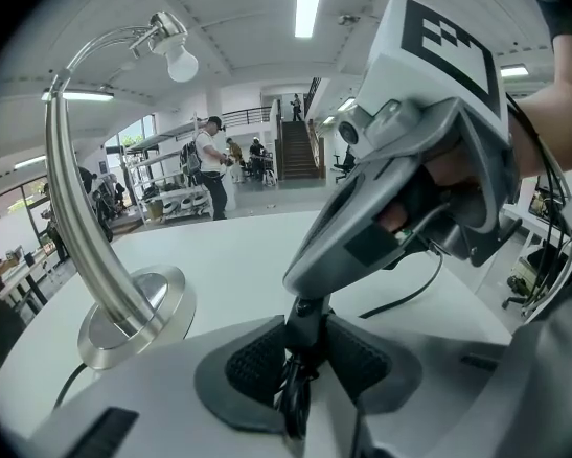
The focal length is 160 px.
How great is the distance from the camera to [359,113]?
99 mm

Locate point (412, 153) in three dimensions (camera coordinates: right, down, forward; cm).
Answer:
(6.4, -4.1, 6.3)

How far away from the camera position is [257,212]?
2.976 metres

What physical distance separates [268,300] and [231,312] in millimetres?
41

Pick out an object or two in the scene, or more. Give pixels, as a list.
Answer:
- desk lamp (86,221)
- bulb (182,64)

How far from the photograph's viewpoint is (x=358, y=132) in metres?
0.103

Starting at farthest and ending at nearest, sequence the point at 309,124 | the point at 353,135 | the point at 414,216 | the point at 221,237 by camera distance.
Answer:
the point at 309,124
the point at 221,237
the point at 353,135
the point at 414,216

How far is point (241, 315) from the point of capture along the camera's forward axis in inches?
5.79

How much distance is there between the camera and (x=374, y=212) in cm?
7.7

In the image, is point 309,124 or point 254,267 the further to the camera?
point 309,124

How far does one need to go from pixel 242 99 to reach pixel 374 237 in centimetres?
571.2

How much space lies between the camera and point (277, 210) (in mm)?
2964

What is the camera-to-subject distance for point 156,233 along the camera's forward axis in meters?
0.384

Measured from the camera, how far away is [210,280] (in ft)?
0.654

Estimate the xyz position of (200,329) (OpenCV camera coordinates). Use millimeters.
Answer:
(-88, 98, 131)

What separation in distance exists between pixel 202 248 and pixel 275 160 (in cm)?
465.1

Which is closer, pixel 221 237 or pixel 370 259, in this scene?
pixel 370 259

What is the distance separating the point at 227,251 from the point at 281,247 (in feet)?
0.311
